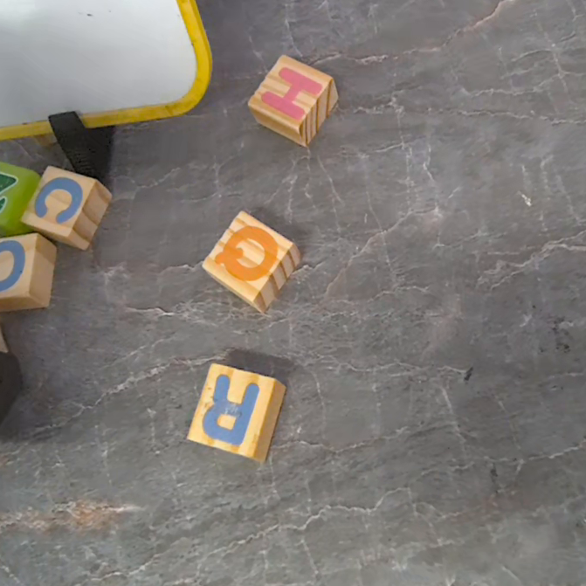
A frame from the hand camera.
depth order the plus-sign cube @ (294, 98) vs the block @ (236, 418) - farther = the plus-sign cube
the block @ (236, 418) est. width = 3.2 cm
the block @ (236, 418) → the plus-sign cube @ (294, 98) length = 13.9 cm
